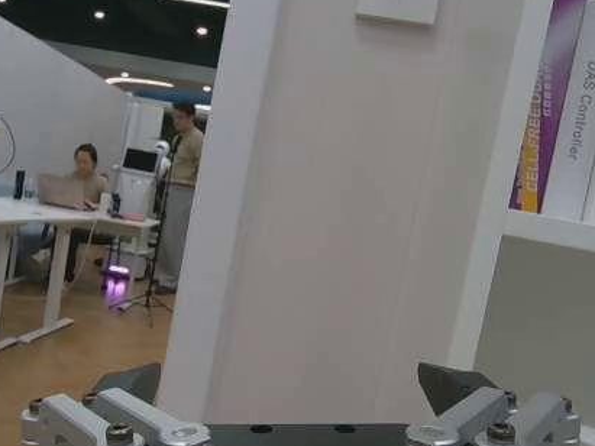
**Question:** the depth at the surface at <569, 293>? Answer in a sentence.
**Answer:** The camera's distance to the surface at <569, 293> comes out to 62.7cm.

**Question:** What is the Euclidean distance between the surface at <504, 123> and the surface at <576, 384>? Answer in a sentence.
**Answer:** The straight-line distance between the surface at <504, 123> and the surface at <576, 384> is 37.9cm.

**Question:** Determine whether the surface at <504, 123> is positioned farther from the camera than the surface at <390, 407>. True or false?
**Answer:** False

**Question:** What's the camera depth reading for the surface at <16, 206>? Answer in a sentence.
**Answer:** The surface at <16, 206> appears at a camera distance of 335.5cm.

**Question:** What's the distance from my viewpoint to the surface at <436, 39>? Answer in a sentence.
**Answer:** The surface at <436, 39> lies at roughly 63.6cm from the camera.

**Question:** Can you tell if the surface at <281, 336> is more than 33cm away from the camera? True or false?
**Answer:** True

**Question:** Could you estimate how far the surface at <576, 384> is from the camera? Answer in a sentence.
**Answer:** The surface at <576, 384> is at a depth of 63.1cm.

